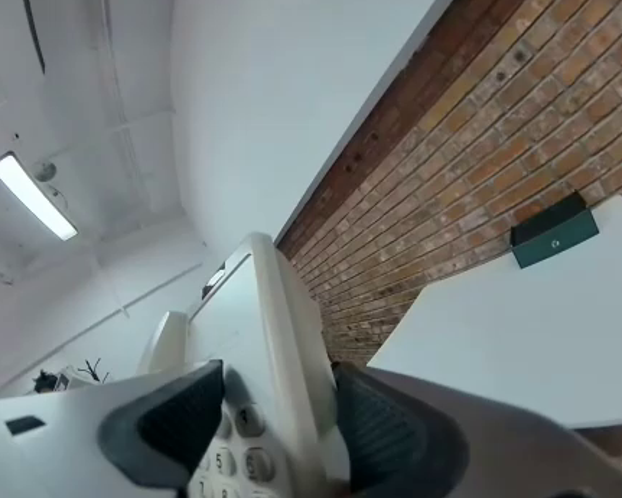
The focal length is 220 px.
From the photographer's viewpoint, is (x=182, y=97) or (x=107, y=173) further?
(x=107, y=173)

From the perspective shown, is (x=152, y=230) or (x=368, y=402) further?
(x=152, y=230)

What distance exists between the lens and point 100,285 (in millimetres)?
2155

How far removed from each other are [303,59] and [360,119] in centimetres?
31.2

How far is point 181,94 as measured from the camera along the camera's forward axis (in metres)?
1.42

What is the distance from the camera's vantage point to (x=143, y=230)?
2724 mm

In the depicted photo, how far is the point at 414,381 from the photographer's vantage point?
0.226 feet

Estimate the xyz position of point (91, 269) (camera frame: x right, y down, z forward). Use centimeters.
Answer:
(-305.2, 25.4, 215.3)

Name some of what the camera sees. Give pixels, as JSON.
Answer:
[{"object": "telephone", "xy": [272, 394]}]

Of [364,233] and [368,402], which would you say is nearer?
[368,402]

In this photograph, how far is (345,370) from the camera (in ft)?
0.27

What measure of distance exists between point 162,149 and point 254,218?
1.58m

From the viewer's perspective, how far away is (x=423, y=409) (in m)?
0.05

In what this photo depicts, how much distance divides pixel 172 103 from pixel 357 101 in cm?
194.8

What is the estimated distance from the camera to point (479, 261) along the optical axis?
0.74m

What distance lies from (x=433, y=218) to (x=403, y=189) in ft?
0.54

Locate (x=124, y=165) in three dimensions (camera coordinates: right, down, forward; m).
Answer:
(-1.971, -0.949, 1.781)

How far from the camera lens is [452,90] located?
55.9cm
